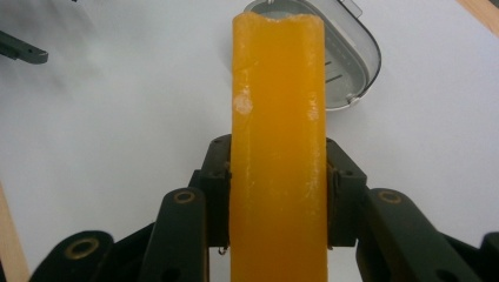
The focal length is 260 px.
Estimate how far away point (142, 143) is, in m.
0.241
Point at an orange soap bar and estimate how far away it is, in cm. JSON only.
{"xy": [278, 222], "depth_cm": 7.9}
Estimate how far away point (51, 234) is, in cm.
21.8
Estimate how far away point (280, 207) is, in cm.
7.9
